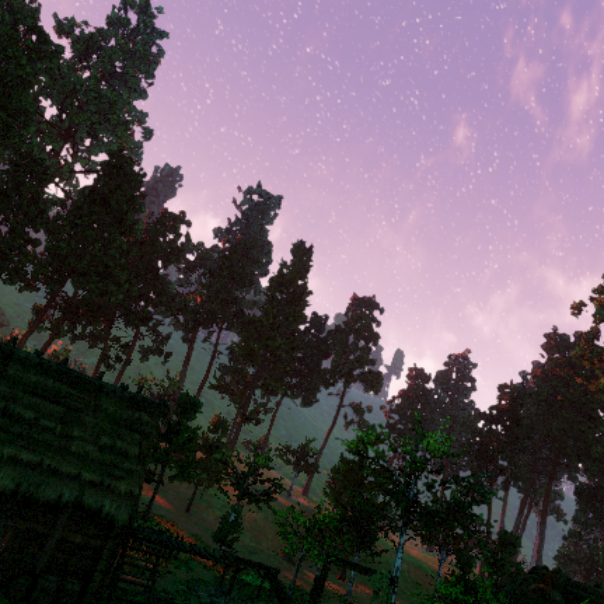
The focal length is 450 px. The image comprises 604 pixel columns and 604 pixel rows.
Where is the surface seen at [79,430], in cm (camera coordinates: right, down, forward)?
(-930, 540, 1852)

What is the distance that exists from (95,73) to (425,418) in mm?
62155

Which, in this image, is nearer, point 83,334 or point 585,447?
point 83,334

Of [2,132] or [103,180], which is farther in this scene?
[103,180]

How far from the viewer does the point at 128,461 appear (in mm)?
18553

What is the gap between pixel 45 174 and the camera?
1656 inches

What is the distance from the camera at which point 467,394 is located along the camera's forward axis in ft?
234

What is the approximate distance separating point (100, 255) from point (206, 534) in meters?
27.4

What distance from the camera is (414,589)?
43147 mm

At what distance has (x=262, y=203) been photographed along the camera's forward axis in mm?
73468

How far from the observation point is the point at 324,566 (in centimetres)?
2410

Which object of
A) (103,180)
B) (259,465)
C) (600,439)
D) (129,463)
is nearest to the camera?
(129,463)

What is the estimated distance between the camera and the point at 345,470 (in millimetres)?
44135

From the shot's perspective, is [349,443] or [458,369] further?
[458,369]

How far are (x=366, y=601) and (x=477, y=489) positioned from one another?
41.4 ft

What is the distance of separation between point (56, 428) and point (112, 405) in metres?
2.90

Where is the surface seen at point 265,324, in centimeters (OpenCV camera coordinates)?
(-487, 306, 5918)

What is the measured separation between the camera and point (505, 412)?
57537mm

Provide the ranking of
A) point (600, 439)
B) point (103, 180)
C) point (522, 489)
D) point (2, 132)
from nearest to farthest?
point (2, 132) < point (103, 180) < point (600, 439) < point (522, 489)

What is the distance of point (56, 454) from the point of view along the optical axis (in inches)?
676

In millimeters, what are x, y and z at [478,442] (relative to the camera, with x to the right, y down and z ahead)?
(23099, 18475, 58426)

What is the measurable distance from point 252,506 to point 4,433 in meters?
34.3

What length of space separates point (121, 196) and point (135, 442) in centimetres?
3343
